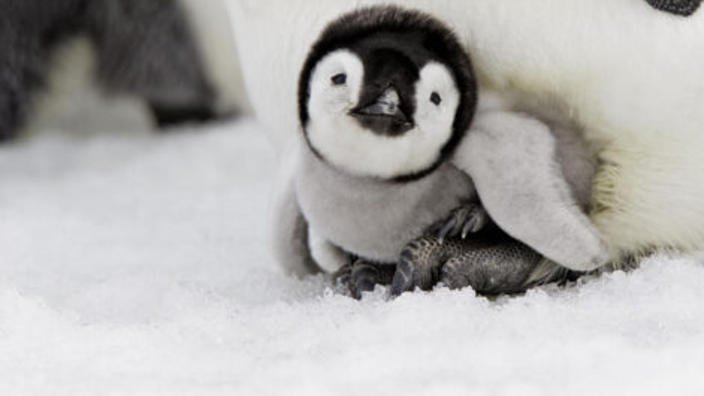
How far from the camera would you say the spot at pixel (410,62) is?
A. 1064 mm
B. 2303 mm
A
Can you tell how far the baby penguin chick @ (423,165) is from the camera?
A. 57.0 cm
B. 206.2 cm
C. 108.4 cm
C
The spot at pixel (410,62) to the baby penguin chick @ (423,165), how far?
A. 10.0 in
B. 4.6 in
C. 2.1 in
C
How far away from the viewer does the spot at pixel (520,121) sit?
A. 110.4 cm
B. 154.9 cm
A
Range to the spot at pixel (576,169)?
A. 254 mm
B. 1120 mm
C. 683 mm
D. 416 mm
B
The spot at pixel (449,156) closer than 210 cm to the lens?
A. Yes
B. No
A
